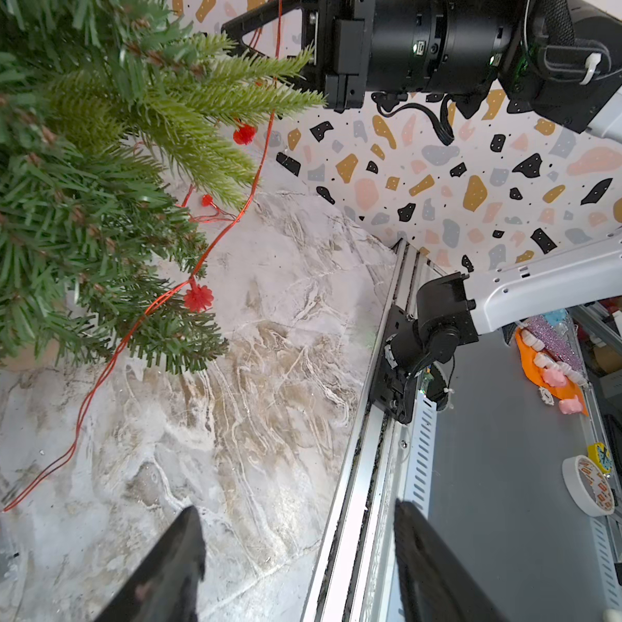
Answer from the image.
### By how much should the gripper move forward to bring its tips level with the tree at (2, 119)? Tell me briefly.
Looks like 0.065 meters.

### How far laterally do the gripper fingers have to travel to be aligned with the tree at (2, 119)? Tell me briefly.
Looks like 0.096 meters left.

### Going by the picture from the wrist, should the gripper shift up or shift down to point at the tree at (2, 119)? Answer in a sentence.
I'd say up.

